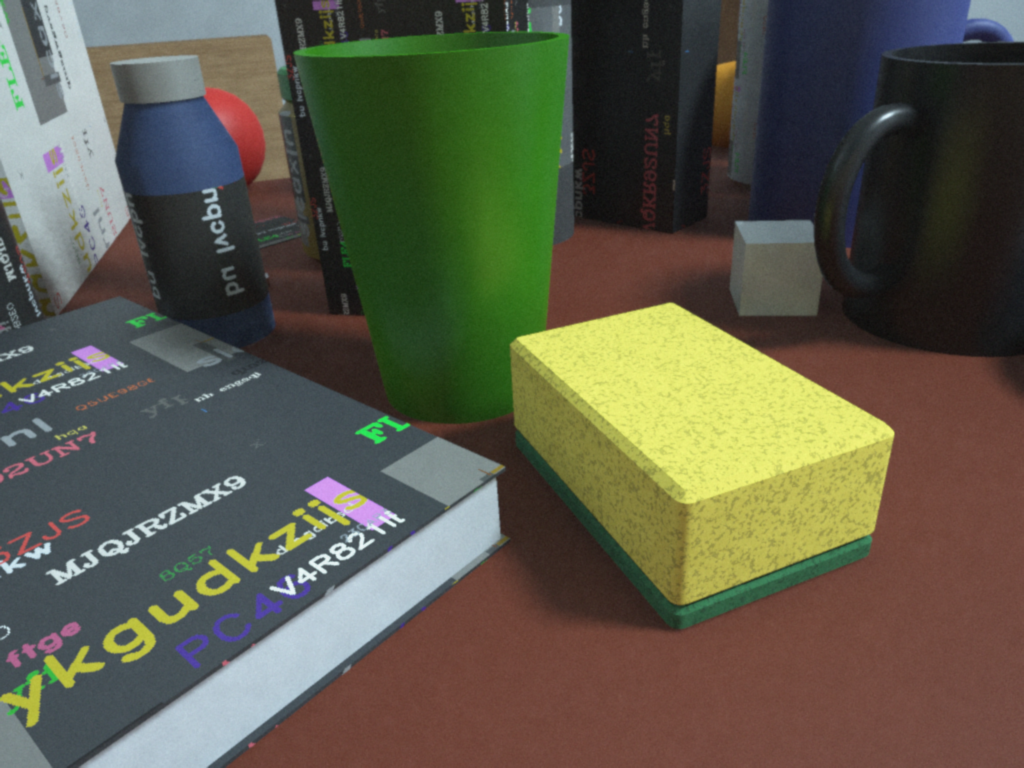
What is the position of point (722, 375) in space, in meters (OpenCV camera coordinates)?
(0.053, -0.002, 0.192)

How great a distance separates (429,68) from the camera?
18.9 centimetres

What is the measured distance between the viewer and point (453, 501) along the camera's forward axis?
17.4cm

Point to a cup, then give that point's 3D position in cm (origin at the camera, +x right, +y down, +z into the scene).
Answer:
(444, 202), at (-1.8, -4.9, 20.8)

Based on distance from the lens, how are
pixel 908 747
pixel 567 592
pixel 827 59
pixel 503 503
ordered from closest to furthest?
pixel 908 747 < pixel 567 592 < pixel 503 503 < pixel 827 59

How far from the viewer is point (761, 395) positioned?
0.182 meters

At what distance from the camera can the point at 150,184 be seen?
27.8cm

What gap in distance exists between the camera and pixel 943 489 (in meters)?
0.206

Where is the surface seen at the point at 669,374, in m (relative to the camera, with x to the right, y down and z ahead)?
(0.040, -0.002, 0.194)

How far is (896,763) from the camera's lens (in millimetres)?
136

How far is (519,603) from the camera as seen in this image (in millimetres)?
176

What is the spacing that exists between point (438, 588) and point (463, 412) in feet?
0.253

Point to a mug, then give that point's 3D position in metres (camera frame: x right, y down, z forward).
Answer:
(933, 202), at (0.142, -0.061, 0.258)

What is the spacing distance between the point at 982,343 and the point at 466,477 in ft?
0.656

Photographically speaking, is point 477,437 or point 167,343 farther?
point 167,343

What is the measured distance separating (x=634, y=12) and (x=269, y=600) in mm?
344

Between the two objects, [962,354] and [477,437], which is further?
[962,354]

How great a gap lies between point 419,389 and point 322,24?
14.4cm

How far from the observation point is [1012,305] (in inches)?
10.31
